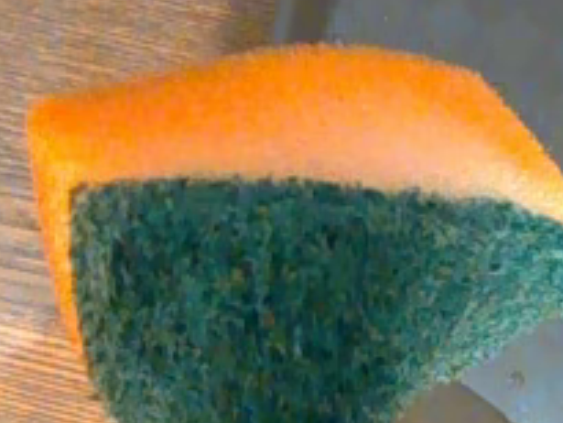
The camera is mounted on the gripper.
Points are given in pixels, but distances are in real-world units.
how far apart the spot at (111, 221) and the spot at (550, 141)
I'd say 19.8 cm.
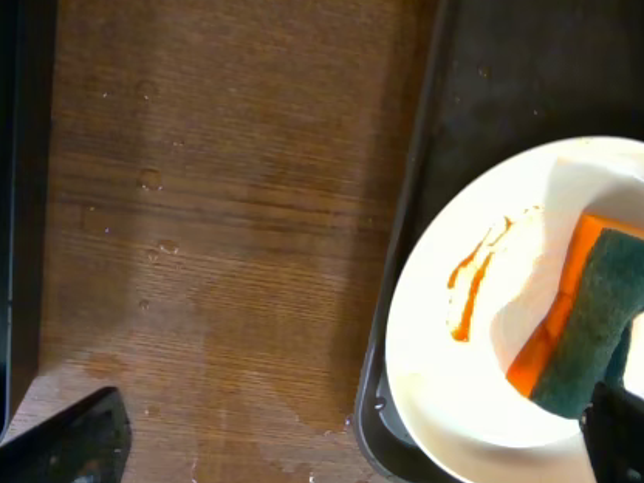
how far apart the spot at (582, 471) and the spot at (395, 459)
I'd say 10.5 cm.
